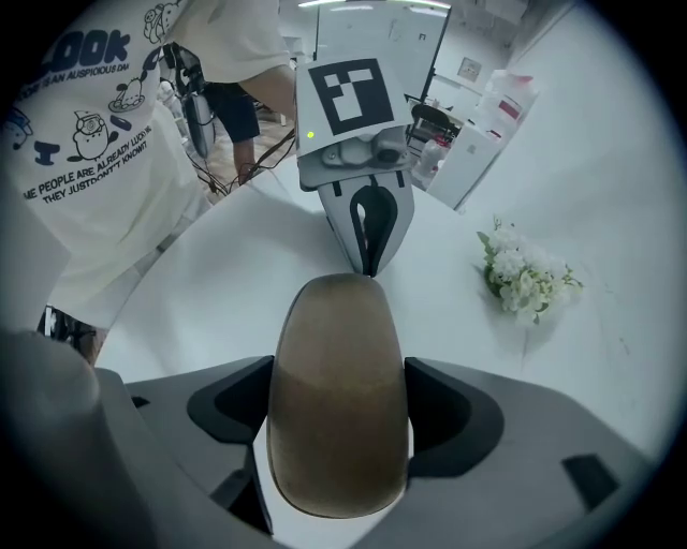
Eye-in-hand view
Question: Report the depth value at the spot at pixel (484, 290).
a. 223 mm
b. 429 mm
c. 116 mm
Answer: a

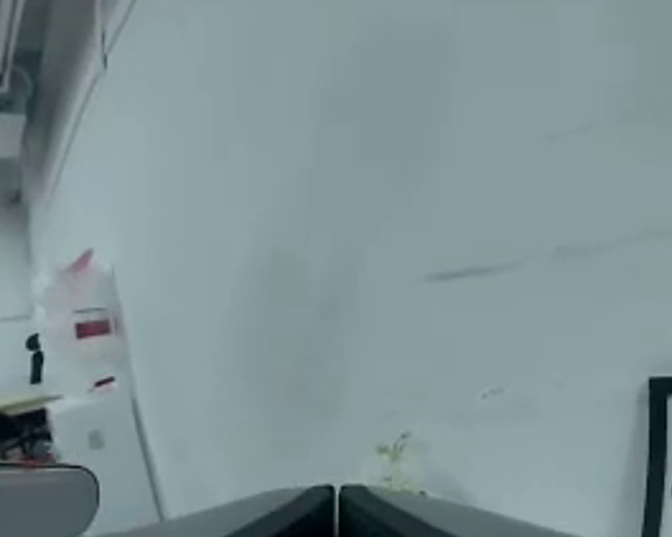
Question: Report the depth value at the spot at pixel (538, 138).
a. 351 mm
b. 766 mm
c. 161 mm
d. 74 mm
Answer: a

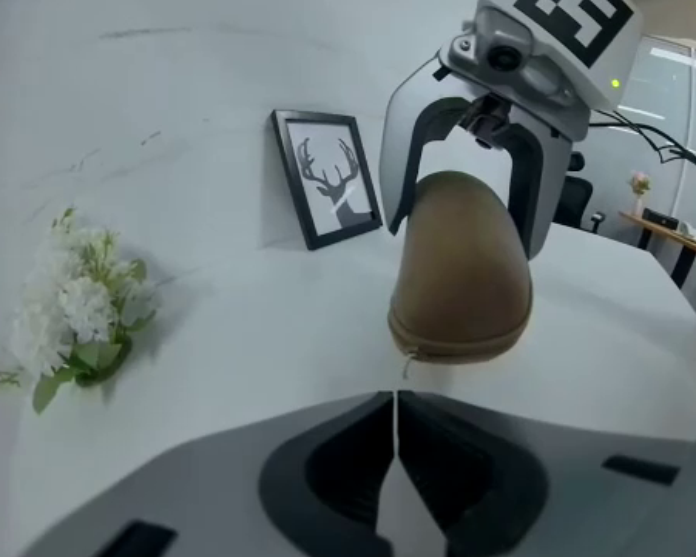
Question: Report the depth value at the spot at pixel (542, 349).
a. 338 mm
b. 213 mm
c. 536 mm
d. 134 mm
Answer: d

